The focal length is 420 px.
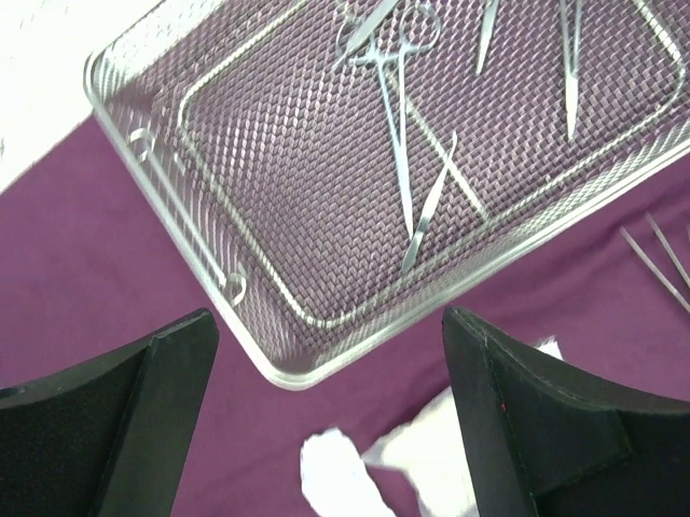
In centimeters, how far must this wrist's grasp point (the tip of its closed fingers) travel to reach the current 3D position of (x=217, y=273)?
13.8

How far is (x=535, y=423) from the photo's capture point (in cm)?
7.8

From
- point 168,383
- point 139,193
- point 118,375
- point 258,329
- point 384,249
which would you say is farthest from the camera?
point 139,193

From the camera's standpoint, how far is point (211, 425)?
33.3 cm

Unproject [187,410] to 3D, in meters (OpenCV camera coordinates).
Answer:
(-0.046, 0.042, 0.121)

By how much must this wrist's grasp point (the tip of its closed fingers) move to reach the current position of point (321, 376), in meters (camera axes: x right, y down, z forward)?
(-0.009, 0.047, 0.098)

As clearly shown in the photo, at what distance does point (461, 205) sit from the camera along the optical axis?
0.968 ft

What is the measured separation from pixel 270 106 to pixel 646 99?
0.839 ft

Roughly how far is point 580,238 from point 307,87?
0.219m

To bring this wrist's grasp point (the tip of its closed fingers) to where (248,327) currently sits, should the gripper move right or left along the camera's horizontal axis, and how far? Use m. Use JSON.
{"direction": "left", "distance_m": 0.056}

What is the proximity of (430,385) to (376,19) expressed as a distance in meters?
0.262

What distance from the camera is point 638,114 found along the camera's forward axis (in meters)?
0.274

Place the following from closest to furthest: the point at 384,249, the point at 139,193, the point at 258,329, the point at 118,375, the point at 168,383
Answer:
the point at 118,375 → the point at 168,383 → the point at 258,329 → the point at 384,249 → the point at 139,193

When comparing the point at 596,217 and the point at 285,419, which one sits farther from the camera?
the point at 285,419

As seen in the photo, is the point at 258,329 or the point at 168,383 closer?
the point at 168,383

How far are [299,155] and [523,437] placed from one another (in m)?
0.264

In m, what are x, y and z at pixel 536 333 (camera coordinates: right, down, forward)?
(0.130, 0.048, 0.293)

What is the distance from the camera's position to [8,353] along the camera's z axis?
35.8 centimetres

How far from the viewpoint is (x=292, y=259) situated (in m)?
0.316

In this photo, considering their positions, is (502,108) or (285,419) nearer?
(502,108)

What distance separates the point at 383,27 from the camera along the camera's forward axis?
0.295 metres

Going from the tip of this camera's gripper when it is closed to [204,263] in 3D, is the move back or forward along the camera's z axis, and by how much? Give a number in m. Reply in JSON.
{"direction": "forward", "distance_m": 0.110}

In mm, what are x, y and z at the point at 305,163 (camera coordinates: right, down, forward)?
(-32, -74, 310)

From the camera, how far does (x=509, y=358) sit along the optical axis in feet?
0.311

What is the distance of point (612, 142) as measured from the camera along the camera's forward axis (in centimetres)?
27.7

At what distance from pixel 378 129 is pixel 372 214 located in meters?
0.061

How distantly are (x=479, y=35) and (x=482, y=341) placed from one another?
0.256 metres
